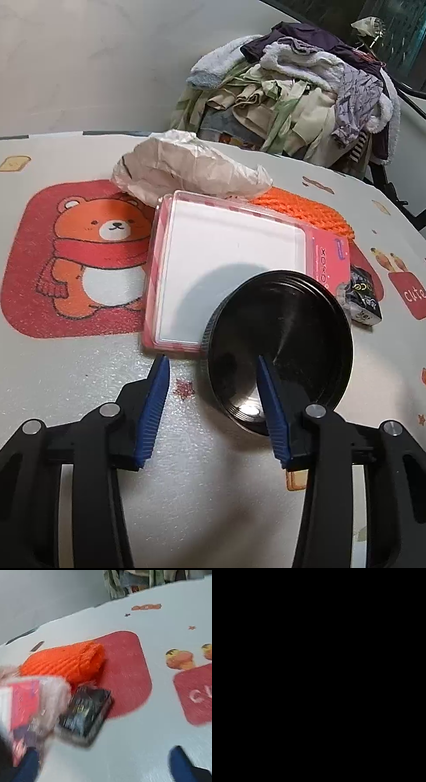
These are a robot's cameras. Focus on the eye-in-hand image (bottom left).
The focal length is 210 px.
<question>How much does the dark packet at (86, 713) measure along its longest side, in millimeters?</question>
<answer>I make the dark packet at (86, 713) about 69 mm.</answer>
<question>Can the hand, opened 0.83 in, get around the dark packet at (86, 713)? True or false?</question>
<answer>False</answer>
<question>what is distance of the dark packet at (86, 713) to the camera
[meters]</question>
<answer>It's 0.218 m away.</answer>
